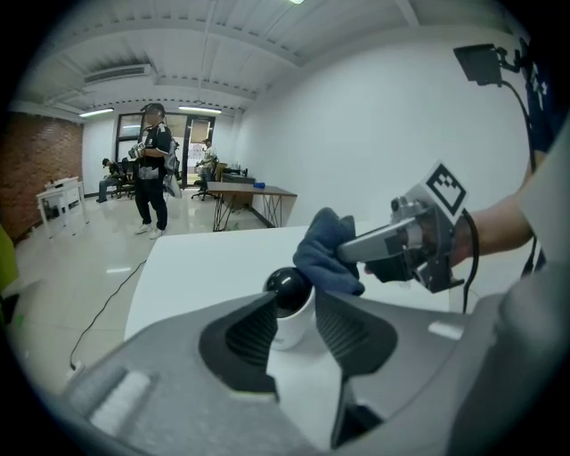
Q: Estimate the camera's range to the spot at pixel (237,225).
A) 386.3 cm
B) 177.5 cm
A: B)
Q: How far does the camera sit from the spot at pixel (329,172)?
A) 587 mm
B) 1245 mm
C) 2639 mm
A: B)
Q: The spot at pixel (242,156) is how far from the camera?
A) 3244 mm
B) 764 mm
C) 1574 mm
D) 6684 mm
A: A)
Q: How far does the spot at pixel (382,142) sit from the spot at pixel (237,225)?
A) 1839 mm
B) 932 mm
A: A)
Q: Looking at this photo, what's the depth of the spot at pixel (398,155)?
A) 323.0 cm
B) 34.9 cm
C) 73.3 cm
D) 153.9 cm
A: C)
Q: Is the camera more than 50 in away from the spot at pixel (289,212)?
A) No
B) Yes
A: B)
